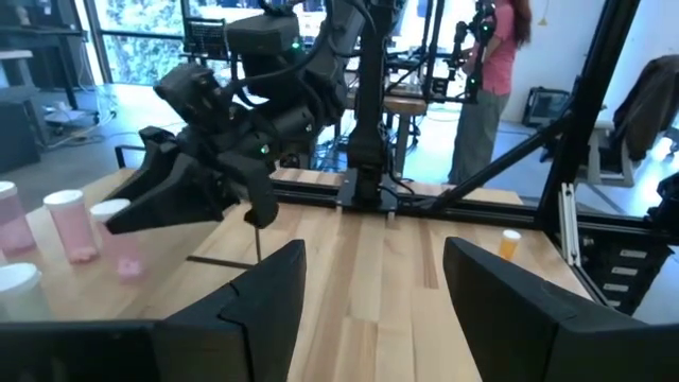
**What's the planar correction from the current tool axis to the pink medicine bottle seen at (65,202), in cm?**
23.4 centimetres to the left and 4.4 centimetres down

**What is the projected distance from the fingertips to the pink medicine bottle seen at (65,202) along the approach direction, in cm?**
15.7 centimetres

